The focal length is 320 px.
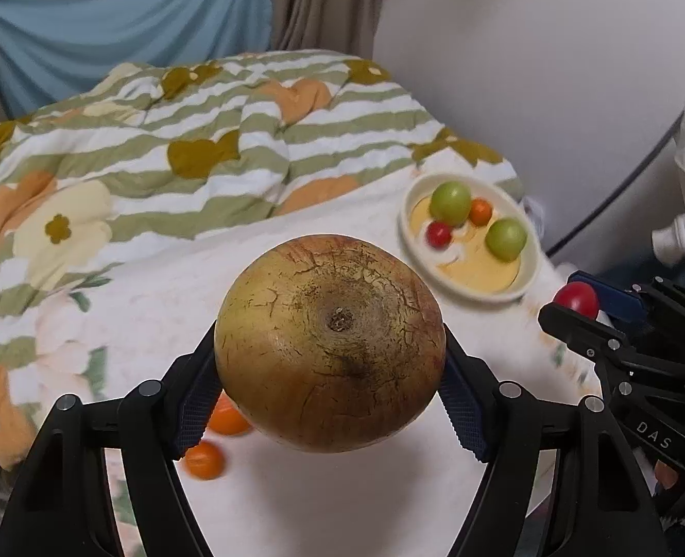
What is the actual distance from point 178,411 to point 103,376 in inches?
10.46

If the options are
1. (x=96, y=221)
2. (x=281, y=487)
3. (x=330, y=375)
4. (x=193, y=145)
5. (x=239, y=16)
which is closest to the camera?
(x=330, y=375)

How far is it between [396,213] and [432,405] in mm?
237

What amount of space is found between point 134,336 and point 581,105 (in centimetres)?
100.8

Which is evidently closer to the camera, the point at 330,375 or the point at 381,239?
the point at 330,375

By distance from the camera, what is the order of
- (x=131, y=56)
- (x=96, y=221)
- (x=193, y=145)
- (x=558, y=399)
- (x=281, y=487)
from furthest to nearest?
(x=131, y=56), (x=193, y=145), (x=96, y=221), (x=558, y=399), (x=281, y=487)

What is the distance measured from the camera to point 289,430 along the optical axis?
72 millimetres

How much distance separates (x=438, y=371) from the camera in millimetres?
86

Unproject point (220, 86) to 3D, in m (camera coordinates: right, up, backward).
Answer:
(-0.372, 0.577, -0.786)

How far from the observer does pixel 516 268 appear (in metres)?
0.373

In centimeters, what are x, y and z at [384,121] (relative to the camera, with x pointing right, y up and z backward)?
(12.1, 43.2, -80.0)

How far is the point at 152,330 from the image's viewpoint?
10.76 inches

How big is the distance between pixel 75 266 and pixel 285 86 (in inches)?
31.14

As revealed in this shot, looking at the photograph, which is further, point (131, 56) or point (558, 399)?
point (131, 56)

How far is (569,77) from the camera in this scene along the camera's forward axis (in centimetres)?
53.8

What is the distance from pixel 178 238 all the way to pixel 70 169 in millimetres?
424

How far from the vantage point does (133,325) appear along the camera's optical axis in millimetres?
270

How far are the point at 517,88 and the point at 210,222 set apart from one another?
0.891 metres

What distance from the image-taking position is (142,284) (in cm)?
29.3

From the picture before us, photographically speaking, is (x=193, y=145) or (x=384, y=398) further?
(x=193, y=145)

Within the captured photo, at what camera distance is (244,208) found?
53.1cm

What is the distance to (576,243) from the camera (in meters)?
0.732

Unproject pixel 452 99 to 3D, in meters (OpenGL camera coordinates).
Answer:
(0.396, 0.617, -0.936)
